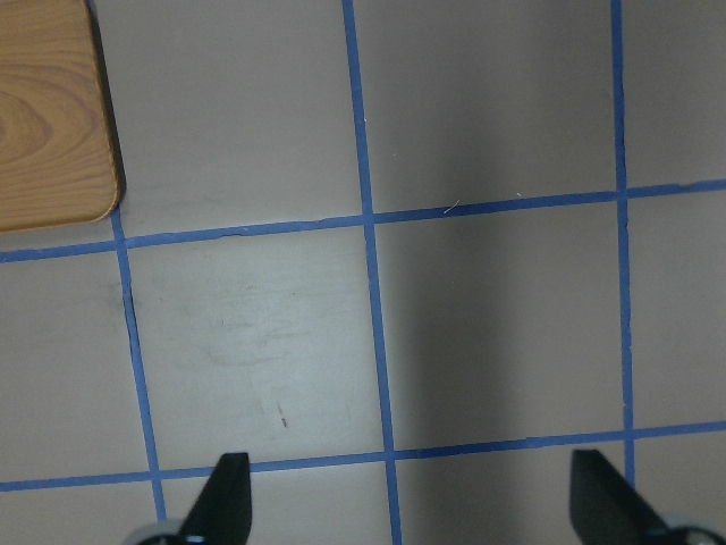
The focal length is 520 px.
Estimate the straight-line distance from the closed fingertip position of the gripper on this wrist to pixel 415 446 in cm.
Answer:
38.8

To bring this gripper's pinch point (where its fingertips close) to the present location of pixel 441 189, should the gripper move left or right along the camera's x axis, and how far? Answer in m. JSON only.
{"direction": "right", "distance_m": 0.058}

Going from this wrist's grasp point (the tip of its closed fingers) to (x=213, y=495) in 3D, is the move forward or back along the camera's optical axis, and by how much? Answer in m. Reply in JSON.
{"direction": "back", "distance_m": 0.040}

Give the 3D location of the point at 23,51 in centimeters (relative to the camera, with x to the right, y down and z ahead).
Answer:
(-31.9, -20.3, 48.2)

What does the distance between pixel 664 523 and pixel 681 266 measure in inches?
18.08

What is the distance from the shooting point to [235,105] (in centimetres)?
48.8

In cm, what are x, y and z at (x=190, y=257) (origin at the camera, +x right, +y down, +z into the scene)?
(-17.2, -1.4, 50.7)

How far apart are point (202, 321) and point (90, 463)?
0.192 m

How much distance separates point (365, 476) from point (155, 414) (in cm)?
22.0

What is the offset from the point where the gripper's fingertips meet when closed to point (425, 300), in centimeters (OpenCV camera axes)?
(4.4, -3.0, 34.9)

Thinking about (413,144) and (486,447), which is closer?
(413,144)

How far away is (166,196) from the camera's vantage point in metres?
0.500

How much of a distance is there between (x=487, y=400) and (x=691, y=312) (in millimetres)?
215

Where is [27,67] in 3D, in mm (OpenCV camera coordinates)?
(-315, -189, 483)

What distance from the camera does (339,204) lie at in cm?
49.9

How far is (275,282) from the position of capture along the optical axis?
509 millimetres

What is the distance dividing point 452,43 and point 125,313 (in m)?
0.403

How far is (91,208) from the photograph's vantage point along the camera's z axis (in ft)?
1.632

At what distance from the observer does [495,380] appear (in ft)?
1.702

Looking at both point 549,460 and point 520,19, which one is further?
point 549,460

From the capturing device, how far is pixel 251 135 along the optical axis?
492 millimetres

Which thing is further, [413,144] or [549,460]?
[549,460]

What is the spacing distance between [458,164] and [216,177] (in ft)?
0.753

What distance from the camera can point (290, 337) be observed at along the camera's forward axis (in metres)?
0.516

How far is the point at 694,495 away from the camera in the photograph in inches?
20.93
